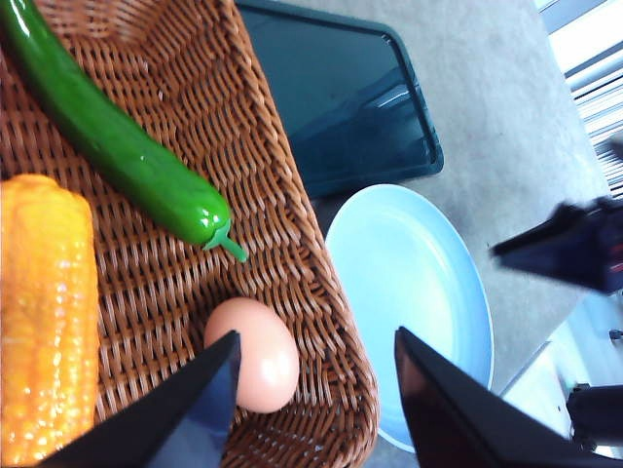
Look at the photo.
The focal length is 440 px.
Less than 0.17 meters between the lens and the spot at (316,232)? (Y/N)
N
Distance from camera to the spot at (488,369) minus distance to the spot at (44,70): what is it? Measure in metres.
~0.175 meters
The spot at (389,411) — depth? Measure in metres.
~0.319 meters
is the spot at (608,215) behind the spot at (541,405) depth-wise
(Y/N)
N
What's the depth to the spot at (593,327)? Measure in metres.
~0.623 meters
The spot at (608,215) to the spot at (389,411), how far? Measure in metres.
~0.222 meters
